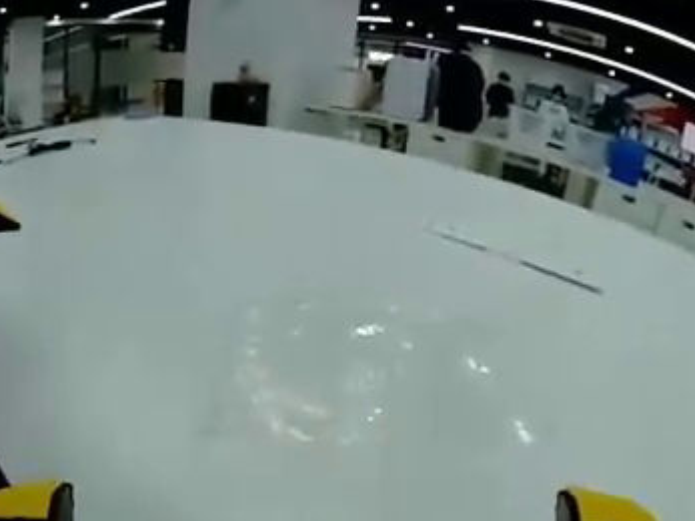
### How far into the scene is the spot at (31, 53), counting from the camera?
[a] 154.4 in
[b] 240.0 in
a

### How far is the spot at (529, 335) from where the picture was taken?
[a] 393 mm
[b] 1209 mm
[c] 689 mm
a

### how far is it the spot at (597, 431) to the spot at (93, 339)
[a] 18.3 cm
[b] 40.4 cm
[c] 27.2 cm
b

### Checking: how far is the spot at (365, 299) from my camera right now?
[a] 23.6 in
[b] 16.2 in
b

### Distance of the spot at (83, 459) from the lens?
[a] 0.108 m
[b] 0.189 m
b

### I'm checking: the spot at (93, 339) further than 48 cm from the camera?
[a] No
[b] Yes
a

